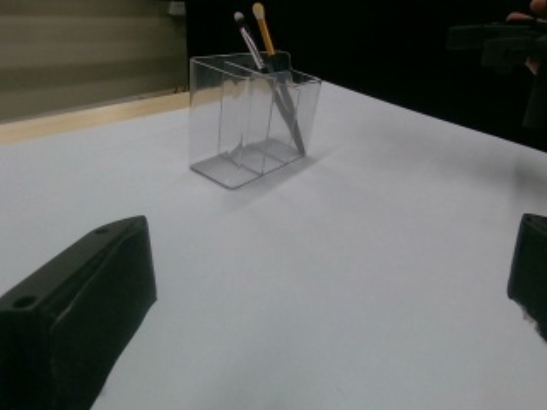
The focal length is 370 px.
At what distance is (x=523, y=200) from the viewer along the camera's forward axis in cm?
39.9

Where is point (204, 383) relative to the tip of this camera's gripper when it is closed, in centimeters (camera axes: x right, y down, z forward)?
(-5.0, 8.1, 7.0)

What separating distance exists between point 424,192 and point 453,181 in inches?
2.31

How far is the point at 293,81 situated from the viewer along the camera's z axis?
1.278 feet

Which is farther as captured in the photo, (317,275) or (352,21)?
(352,21)

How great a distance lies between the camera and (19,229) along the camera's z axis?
25.6cm

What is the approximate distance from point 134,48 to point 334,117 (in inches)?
53.37

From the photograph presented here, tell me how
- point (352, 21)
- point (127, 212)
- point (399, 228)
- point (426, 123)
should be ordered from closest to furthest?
point (127, 212), point (399, 228), point (426, 123), point (352, 21)

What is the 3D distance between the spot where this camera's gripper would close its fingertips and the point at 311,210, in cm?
21.5

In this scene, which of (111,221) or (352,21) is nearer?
(111,221)

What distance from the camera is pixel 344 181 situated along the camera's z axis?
38.0 centimetres

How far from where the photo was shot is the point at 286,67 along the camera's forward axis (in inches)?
15.32

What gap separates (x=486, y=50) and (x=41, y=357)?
378mm

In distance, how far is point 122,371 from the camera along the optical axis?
0.595ft

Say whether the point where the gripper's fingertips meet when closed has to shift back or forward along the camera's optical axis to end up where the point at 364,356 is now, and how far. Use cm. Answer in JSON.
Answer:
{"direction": "forward", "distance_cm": 9.4}

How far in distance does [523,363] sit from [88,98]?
5.575ft

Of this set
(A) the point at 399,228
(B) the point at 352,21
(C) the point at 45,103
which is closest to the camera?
(A) the point at 399,228

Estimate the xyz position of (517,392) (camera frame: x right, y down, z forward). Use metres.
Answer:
(0.135, 0.104, 0.197)

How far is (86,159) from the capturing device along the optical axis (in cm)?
34.5

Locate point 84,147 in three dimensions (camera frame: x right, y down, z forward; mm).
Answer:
(-180, -55, 362)

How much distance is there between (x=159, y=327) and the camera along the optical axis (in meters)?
0.20

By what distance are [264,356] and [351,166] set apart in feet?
0.87

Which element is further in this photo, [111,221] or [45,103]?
[45,103]

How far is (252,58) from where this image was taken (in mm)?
364

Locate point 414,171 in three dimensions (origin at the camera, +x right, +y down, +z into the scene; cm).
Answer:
(16.6, -3.9, 42.6)

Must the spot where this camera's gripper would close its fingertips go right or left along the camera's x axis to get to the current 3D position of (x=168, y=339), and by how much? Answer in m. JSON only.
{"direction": "left", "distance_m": 0.072}
